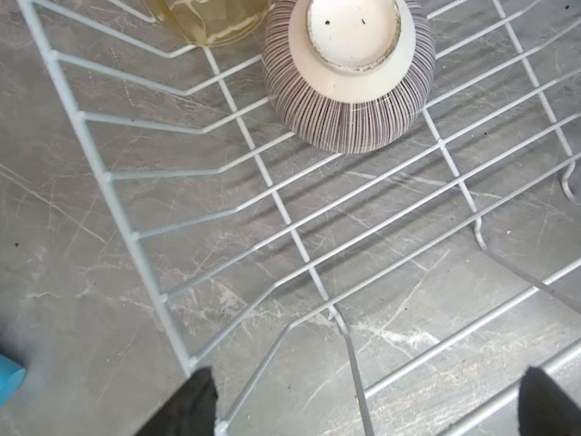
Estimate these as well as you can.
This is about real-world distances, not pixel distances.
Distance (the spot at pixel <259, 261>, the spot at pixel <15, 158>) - 7 in
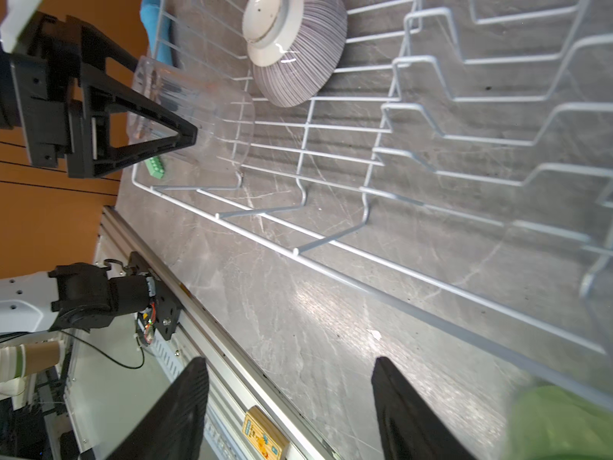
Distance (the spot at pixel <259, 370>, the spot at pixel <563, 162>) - 14 in
